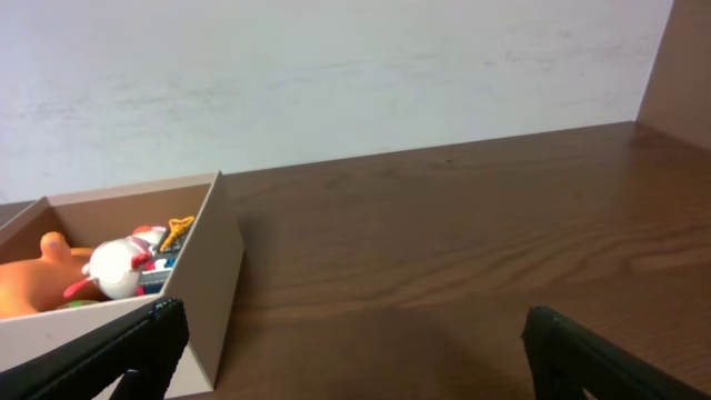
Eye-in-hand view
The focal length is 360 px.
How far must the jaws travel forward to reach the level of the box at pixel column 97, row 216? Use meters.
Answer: 0.263
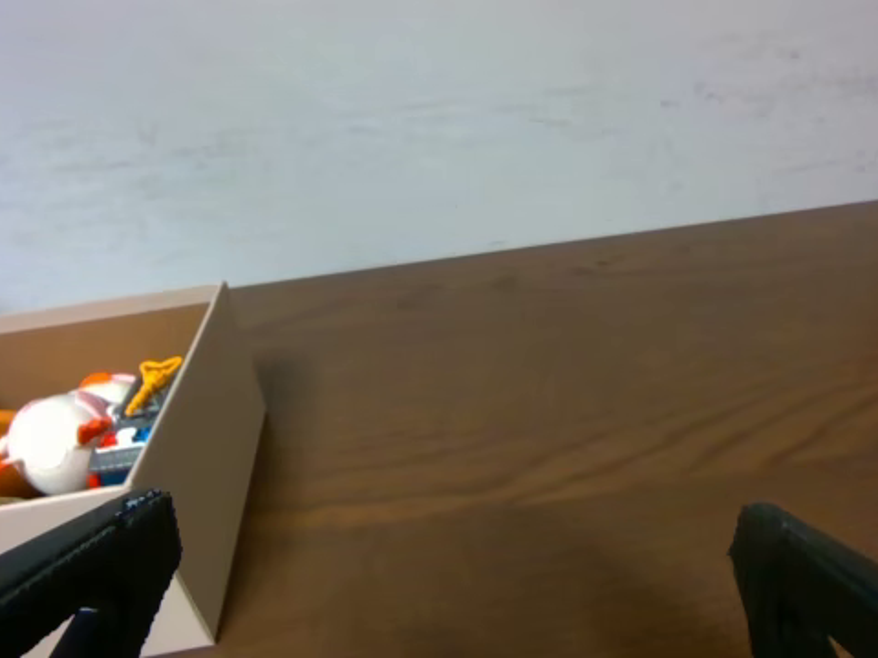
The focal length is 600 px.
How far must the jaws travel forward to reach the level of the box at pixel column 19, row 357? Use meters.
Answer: 0.259
